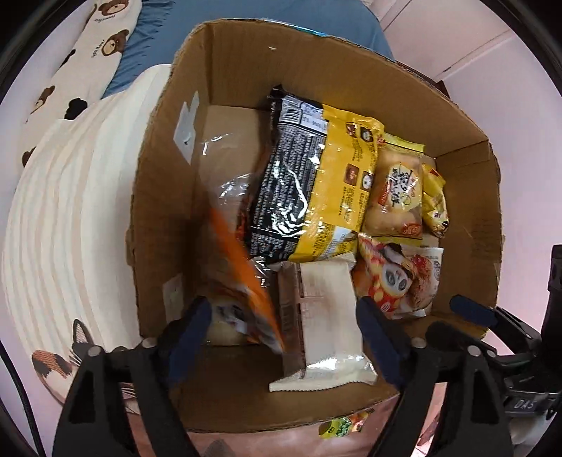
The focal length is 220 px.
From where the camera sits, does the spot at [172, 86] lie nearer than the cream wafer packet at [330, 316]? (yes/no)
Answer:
yes
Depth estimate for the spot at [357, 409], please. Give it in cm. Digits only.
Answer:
9.8
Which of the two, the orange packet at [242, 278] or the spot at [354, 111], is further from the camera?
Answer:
spot at [354, 111]
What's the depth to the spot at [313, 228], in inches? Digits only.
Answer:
6.5
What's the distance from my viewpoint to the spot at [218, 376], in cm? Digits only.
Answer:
13.4
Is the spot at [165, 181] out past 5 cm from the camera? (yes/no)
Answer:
yes
